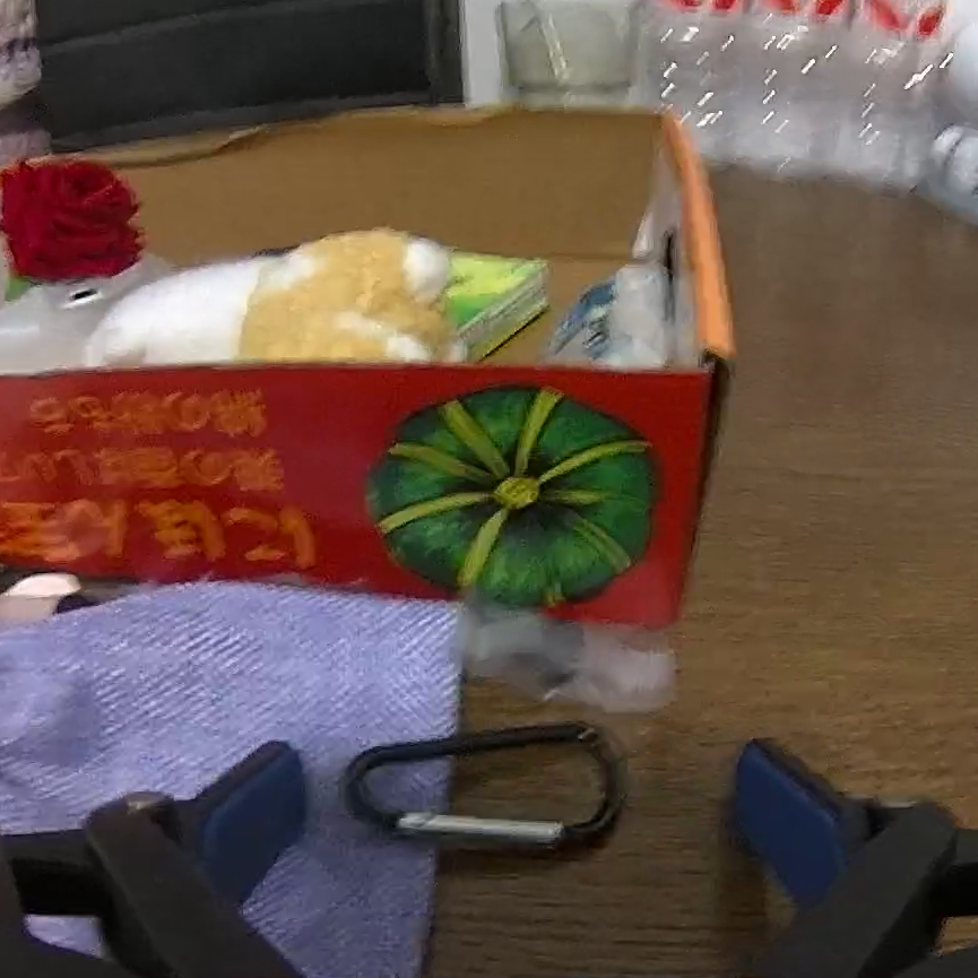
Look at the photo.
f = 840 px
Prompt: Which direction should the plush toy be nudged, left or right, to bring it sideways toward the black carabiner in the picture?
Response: Right.

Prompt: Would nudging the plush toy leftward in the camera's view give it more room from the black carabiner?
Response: Yes.

